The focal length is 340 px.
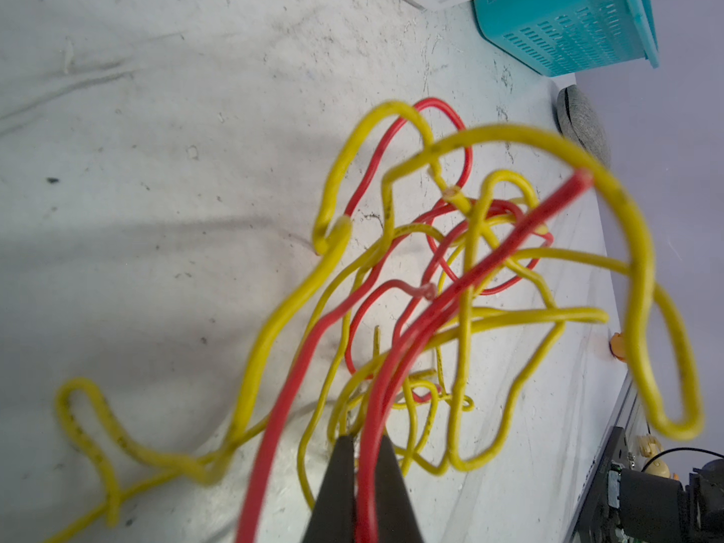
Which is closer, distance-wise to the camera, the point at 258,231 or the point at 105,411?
the point at 105,411

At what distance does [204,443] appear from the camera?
10.7cm

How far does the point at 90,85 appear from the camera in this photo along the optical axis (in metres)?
0.096

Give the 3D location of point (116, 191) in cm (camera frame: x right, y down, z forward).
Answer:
(-7.0, -2.2, 9.7)

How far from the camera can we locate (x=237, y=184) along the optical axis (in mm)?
122

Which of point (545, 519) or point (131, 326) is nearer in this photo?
point (131, 326)

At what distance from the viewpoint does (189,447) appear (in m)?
0.105

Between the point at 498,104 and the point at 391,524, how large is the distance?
0.325 meters

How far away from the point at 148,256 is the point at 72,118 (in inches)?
1.55

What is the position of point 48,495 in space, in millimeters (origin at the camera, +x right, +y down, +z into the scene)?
(-75, 50, 83)

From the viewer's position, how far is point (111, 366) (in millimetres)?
93

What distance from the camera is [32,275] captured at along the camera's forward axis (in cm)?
8.4

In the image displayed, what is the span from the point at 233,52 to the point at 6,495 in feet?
0.451

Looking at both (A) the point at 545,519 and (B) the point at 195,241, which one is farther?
(A) the point at 545,519

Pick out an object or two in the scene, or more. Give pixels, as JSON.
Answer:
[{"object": "red cable", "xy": [371, 488]}]

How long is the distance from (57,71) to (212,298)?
7.1cm

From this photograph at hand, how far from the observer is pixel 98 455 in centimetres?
9.0

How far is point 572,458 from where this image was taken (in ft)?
1.085
